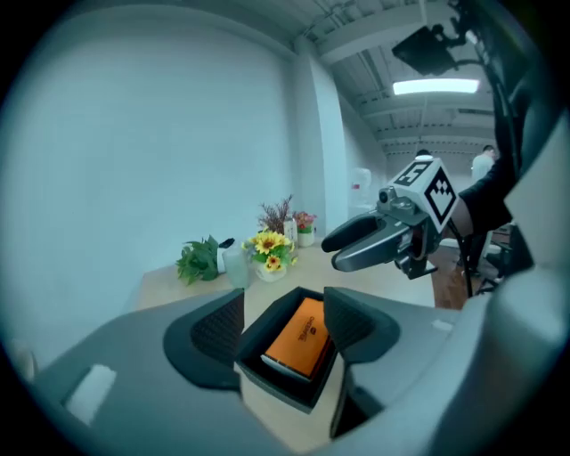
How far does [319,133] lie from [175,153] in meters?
1.07

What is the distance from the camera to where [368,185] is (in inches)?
57.43

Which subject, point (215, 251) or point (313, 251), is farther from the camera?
point (313, 251)

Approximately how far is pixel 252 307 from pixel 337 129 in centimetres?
158.6

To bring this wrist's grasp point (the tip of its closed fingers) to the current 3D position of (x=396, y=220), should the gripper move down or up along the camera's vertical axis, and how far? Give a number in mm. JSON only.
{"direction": "up", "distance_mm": 61}

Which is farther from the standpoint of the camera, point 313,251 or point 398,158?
point 398,158

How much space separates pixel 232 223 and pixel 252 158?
47.1cm

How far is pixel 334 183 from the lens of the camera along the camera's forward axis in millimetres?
1195

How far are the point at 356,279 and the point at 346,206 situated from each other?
1147 millimetres

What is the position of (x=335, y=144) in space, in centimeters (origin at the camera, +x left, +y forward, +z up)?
(-48.4, 114.2, 79.2)

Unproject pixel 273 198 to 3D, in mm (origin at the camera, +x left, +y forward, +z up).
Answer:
(90, 1062, 228)

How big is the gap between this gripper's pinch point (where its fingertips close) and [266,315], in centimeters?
18.5

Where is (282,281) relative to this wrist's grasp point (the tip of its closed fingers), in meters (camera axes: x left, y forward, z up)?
(0.016, 0.357, -0.148)

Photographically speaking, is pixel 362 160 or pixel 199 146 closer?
pixel 199 146

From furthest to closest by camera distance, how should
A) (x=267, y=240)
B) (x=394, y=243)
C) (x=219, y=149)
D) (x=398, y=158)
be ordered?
(x=398, y=158)
(x=219, y=149)
(x=267, y=240)
(x=394, y=243)

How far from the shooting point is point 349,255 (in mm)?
141

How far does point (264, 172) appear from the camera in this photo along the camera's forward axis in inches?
38.13

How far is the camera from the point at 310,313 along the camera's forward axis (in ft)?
0.77

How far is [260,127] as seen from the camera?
2.854 feet

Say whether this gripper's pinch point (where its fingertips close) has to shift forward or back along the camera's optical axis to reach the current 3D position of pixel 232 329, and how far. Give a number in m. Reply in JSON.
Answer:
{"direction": "back", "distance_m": 0.043}

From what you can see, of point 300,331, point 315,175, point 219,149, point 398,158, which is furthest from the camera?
point 398,158

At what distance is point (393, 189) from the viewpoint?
0.16 m

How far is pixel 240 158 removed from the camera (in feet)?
2.68

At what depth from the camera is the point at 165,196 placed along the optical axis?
561 millimetres

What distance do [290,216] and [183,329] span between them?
0.58m

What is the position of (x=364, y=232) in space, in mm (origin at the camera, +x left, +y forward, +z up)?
(-132, 204, -9)

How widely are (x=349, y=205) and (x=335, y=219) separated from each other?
51.5cm
